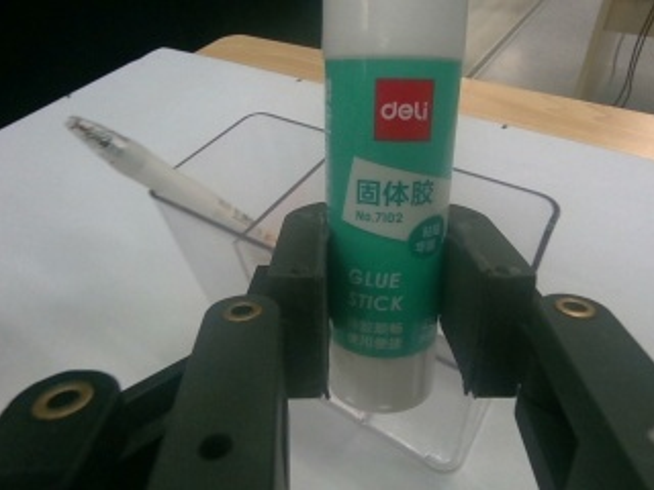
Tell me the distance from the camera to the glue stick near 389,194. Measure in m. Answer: The camera is 0.072 m from the glue stick near 389,194.
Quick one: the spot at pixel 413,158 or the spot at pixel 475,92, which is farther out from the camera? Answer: That would be the spot at pixel 475,92.
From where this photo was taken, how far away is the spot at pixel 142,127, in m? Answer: Somewhere near 0.398 m.
